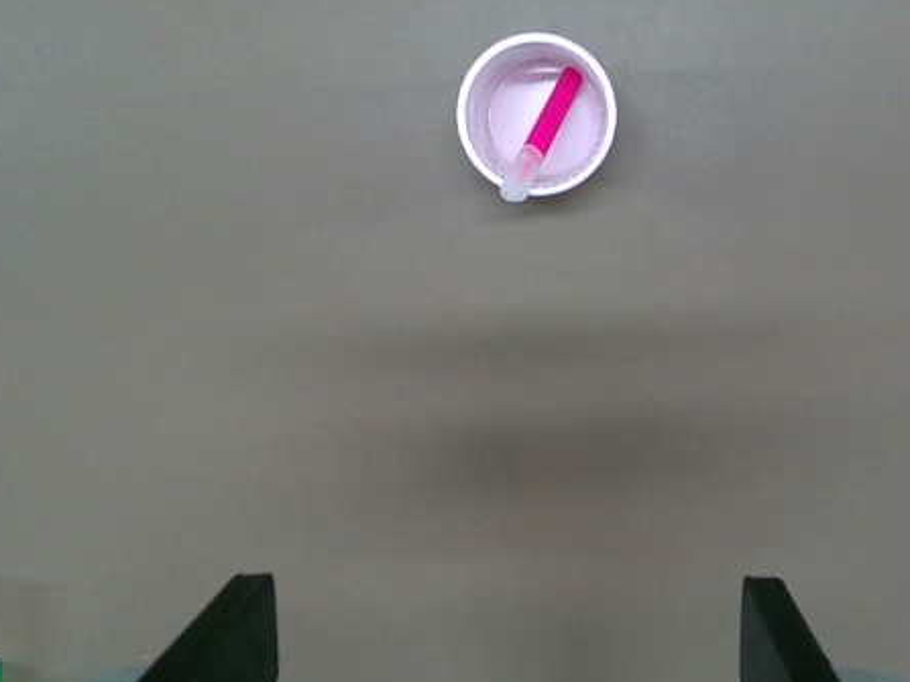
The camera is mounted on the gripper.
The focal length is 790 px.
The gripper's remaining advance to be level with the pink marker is 330 millimetres.
